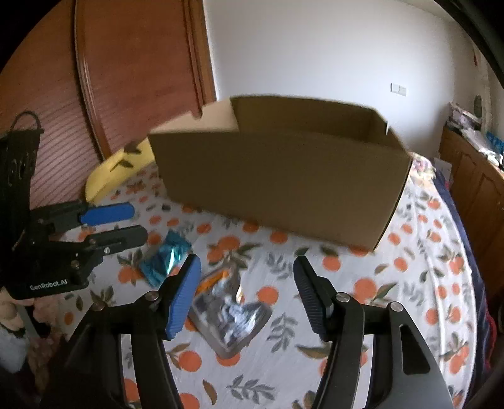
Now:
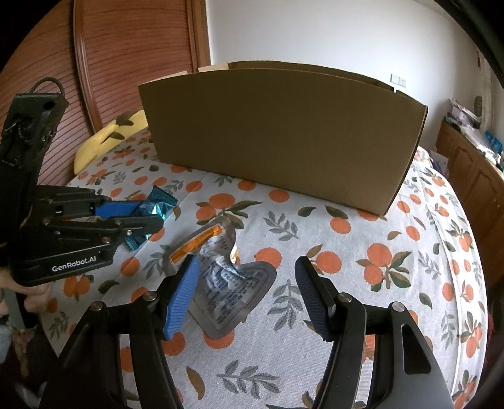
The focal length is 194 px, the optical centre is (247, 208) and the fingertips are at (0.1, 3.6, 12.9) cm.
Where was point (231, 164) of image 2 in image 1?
[237, 206]
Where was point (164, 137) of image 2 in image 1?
[176, 181]
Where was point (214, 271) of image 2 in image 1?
[223, 308]
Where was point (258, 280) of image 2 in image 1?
[258, 315]
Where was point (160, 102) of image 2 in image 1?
[170, 152]
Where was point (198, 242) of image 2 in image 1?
[210, 283]
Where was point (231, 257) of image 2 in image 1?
[236, 297]
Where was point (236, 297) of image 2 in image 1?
[241, 328]
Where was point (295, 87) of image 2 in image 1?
[292, 149]
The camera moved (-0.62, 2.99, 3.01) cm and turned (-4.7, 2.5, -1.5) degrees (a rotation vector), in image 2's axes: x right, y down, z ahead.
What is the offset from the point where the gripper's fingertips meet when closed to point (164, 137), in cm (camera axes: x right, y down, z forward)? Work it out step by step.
Match in image 1: (176, 181)
Lens distortion: too large to triangulate
Depth by eye ≈ 22.3 cm
Right of the camera ≈ -10.6 cm
Down from the camera ≈ -9.2 cm
From the fingertips = (right, down, depth) − fingertips = (-10.6, -9.2, 22.3) − (0.1, 3.6, 12.9) = (-10.7, -12.8, 9.4) cm
Between the fingers? no
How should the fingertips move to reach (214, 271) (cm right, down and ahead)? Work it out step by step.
Match in image 1: (223, 308)
Lens distortion: too large to triangulate
Depth by eye ≈ 12.4 cm
Right of the camera ≈ -2.2 cm
Down from the camera ≈ 4.2 cm
From the fingertips = (right, down, depth) − fingertips = (-2.2, 4.2, 12.4) − (0.1, 3.6, 12.9) = (-2.3, 0.6, -0.5) cm
Between the fingers? maybe
